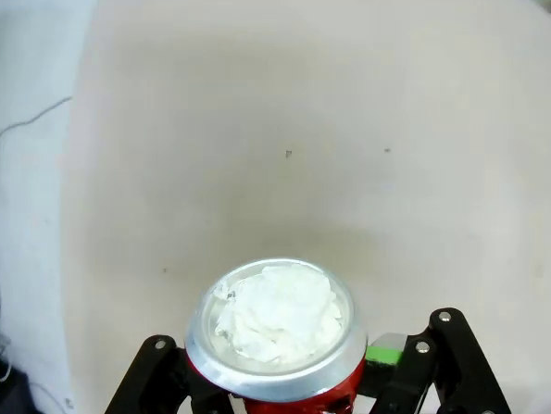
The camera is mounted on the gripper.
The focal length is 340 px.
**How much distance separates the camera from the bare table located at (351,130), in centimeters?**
About 16.4 cm.

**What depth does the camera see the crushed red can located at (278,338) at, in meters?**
About 0.089 m.

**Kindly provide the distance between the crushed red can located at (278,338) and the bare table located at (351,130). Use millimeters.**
About 113 mm.

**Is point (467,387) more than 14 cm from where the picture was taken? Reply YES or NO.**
NO.

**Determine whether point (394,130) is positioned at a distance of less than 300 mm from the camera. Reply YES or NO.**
YES.

